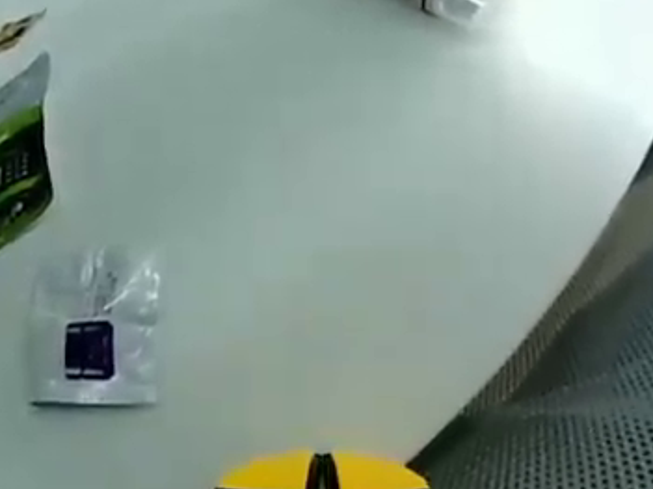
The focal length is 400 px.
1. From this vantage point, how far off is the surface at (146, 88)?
~19.3 centimetres.
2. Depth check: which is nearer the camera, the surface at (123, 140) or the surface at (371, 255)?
The surface at (371, 255).
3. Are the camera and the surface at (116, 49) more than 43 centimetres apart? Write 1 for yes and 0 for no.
0
